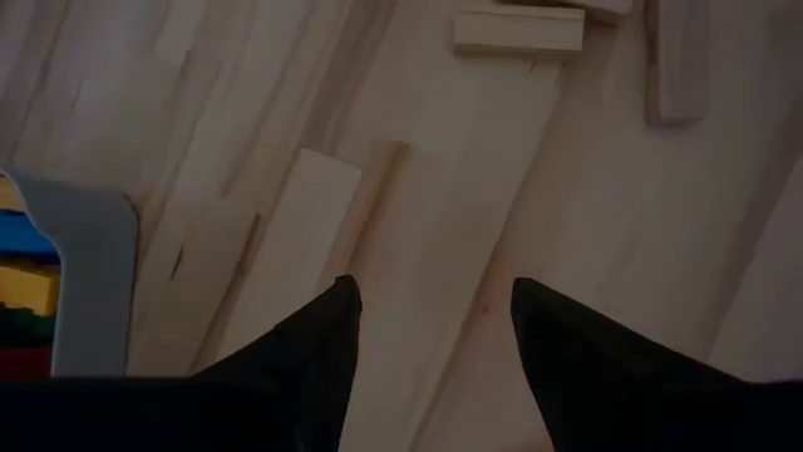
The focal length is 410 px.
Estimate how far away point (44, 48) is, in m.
0.272
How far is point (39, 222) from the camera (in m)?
0.192
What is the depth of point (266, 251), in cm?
25.8
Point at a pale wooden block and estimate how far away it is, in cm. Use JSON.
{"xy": [497, 29], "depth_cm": 23.3}
